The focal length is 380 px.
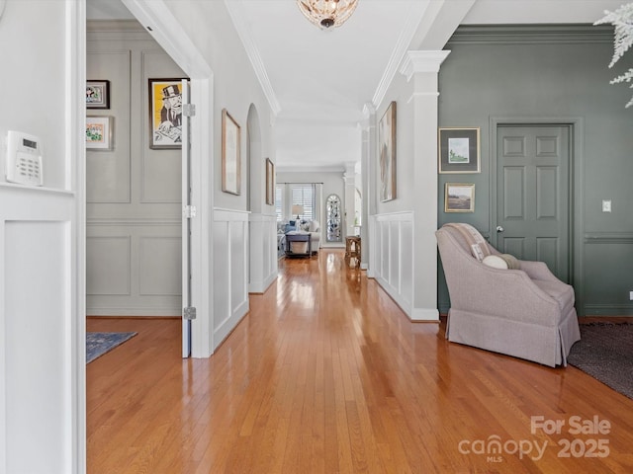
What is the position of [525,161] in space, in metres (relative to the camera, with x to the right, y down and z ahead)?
(2.14, -0.77, 3.85)

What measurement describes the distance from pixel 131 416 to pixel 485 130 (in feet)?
12.4

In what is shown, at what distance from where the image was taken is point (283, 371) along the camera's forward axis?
2.39m

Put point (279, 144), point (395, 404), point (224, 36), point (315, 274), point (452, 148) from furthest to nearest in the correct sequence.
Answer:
point (279, 144), point (315, 274), point (452, 148), point (224, 36), point (395, 404)

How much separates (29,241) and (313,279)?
17.1ft

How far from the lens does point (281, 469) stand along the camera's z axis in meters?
1.46

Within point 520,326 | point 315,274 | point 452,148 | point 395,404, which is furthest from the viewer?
point 315,274

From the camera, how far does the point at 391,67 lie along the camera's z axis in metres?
4.45

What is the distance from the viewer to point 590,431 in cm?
173

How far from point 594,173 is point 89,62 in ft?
17.0

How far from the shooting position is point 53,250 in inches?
46.3

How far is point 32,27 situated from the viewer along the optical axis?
3.55 feet

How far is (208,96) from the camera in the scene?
2676 mm

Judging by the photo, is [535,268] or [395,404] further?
[535,268]

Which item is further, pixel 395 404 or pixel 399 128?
pixel 399 128

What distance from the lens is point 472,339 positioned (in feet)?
9.43

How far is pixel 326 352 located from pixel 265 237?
292cm

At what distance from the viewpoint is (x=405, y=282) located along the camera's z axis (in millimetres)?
4062

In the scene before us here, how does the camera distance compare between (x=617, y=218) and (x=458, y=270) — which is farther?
(x=617, y=218)

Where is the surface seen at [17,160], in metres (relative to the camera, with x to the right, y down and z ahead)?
(-0.81, -0.21, 1.02)

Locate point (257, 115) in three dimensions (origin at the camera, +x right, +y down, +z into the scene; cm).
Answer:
(-74, -155, 476)

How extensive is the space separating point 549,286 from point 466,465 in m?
1.89

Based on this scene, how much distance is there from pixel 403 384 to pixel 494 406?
1.60 feet
